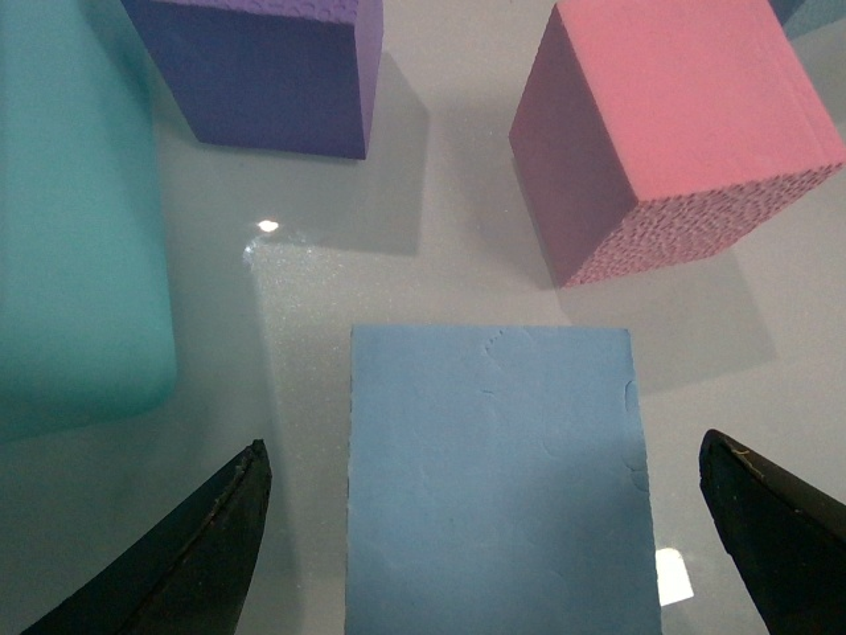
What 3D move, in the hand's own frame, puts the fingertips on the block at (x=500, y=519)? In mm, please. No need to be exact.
right: 6 millimeters, down: 11 millimeters, back: 11 millimeters
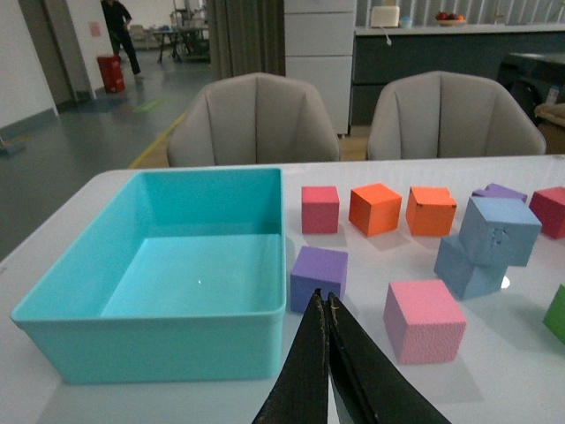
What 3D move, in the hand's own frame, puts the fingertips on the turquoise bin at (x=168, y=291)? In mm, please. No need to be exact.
left: 160 millimeters, down: 251 millimeters, forward: 279 millimeters
